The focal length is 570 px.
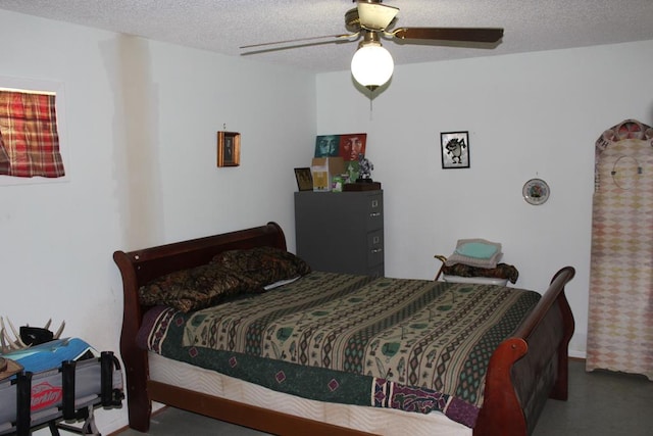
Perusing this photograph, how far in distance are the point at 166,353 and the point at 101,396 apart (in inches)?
25.2

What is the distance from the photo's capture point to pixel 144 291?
135 inches

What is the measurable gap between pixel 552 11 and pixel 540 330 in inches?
69.2

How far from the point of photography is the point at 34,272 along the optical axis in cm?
302

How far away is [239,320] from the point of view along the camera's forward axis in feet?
10.4

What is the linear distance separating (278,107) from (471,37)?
246 cm

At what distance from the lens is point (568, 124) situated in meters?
4.42

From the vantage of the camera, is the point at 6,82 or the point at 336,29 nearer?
the point at 6,82

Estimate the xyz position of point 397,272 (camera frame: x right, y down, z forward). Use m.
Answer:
(0.65, 0.50, 5.22)

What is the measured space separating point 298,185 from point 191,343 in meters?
2.17

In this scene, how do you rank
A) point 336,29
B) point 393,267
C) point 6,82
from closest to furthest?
point 6,82, point 336,29, point 393,267

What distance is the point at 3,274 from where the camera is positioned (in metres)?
2.87

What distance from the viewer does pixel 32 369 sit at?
254 cm

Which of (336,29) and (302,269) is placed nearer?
(336,29)

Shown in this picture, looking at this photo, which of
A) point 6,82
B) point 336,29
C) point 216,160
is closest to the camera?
point 6,82

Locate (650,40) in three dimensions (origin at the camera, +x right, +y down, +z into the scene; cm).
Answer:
(232, -127, 408)

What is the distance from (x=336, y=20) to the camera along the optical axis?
3266 mm

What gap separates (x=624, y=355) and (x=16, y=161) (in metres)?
4.15

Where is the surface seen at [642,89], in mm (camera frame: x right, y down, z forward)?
(2307, -939, 4160)

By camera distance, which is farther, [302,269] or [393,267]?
[393,267]

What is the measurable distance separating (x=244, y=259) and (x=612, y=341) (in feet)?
9.00

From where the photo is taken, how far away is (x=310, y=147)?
5.36 meters

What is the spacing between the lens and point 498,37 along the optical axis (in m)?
2.62
